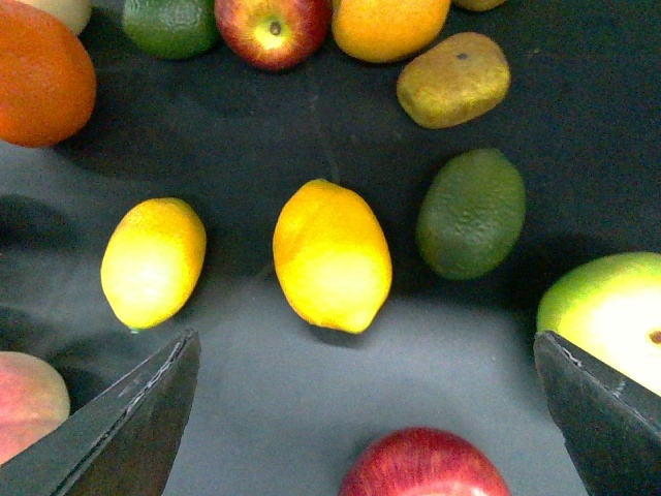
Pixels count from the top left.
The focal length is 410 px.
<question>For the lime @ (472, 212), what's the left/right correction for the gripper? Roughly is fine.</question>
<answer>Should be 66 mm to the right.</answer>
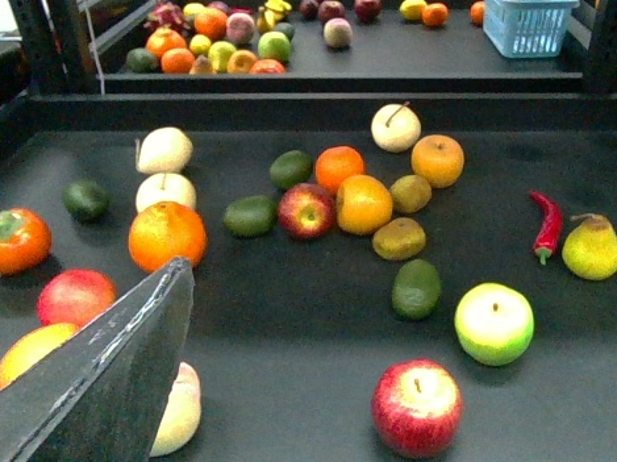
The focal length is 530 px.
<question>For the red apple @ (419, 408), what's the left/right correction for the gripper? Roughly is fine.</question>
<answer>Should be 43 mm to the right.</answer>
